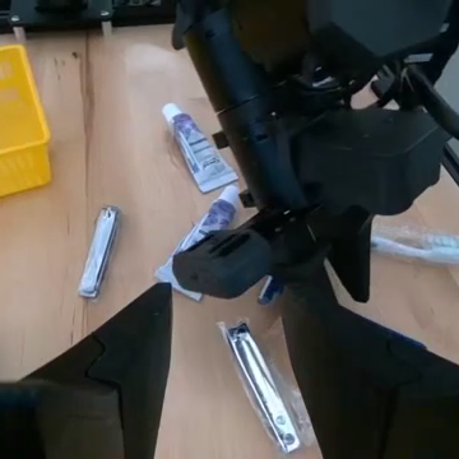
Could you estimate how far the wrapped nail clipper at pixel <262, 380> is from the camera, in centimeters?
Approx. 25.6cm.

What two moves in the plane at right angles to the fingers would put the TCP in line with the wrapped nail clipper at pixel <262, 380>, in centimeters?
Right by 3.3cm, down by 11.8cm.

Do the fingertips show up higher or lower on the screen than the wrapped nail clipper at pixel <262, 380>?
Higher.

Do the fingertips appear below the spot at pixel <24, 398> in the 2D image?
No.

